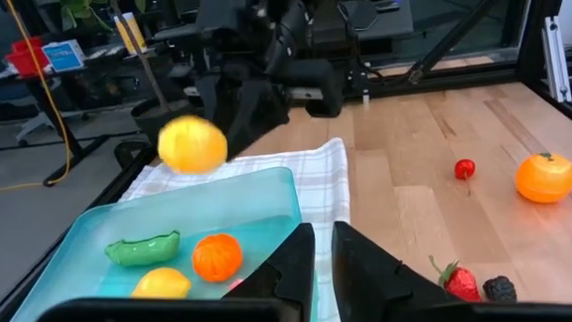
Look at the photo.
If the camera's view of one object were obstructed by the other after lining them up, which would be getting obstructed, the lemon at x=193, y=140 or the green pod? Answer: the green pod
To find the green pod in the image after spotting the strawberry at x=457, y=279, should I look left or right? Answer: left
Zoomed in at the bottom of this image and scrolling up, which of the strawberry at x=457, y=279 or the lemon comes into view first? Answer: the strawberry
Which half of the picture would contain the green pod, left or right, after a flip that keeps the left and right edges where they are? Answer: left
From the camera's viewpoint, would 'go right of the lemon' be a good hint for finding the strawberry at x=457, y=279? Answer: yes
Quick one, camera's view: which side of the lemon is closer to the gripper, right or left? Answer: right
